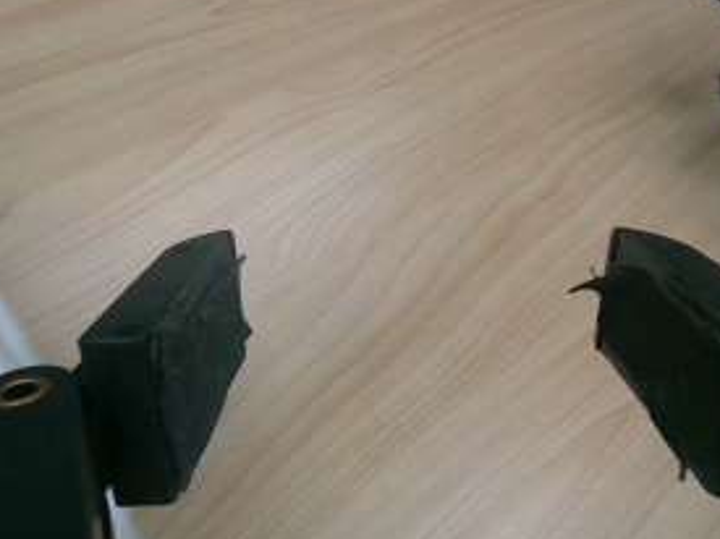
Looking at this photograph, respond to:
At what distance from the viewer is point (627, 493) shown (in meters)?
0.25

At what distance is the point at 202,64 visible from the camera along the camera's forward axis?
0.30 metres

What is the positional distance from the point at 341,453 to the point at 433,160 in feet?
0.53

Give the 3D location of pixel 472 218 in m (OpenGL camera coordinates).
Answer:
(0.059, 0.027, -0.296)

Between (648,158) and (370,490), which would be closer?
(370,490)

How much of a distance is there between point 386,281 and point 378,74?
0.13 meters

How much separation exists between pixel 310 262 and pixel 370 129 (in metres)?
0.09

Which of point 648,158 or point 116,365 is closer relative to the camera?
point 116,365

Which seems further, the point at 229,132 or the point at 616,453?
the point at 229,132

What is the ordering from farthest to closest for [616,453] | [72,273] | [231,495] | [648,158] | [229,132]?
[648,158] → [229,132] → [616,453] → [72,273] → [231,495]

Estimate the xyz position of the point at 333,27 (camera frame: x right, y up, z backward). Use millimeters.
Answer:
(-15, 140, -333)

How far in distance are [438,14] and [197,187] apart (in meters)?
0.20

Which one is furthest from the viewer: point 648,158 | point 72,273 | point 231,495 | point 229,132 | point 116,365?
point 648,158

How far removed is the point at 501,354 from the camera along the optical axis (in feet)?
0.87

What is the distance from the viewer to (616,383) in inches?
10.71

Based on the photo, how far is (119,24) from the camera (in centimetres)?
29.7

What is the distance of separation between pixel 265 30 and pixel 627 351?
0.28 m

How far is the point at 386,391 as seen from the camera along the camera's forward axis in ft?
0.80

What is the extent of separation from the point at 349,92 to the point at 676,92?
0.791 ft

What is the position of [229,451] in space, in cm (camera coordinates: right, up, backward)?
(-5.0, -7.0, -21.9)

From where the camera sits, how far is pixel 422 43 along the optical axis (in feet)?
1.13

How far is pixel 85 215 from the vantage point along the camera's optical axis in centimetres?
24.7

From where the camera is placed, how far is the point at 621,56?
1.288 feet
